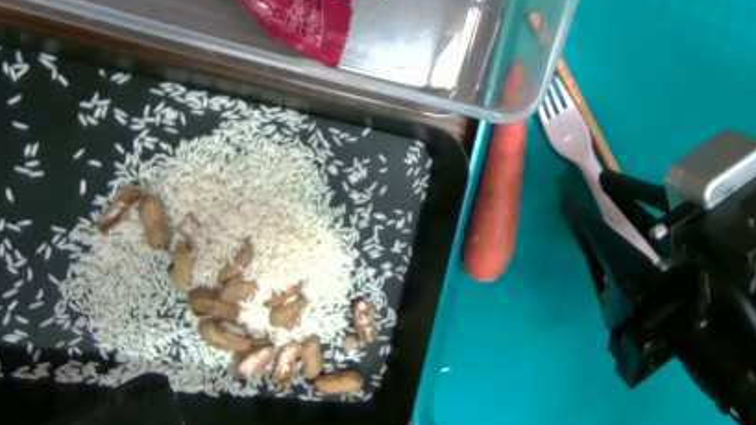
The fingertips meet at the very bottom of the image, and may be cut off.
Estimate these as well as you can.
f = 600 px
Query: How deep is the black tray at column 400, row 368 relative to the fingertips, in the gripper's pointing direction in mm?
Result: 210 millimetres.
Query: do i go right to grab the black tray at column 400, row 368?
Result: No.
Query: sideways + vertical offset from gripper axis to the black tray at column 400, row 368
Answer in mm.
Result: Left: 40 millimetres, down: 184 millimetres.
